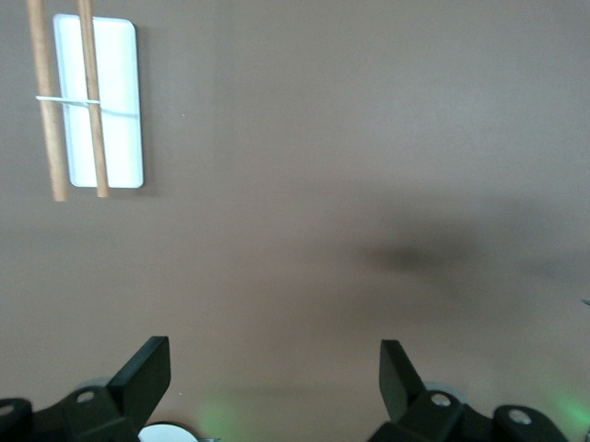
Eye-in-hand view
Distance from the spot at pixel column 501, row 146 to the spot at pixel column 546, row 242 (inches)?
8.6 inches
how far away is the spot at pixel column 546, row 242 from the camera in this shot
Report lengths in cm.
68.7 centimetres
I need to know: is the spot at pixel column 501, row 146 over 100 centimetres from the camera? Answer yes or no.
no
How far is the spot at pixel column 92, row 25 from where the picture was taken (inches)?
16.6 inches
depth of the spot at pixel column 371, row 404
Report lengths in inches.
28.6 inches
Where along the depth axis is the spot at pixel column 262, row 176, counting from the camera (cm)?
58.9 centimetres
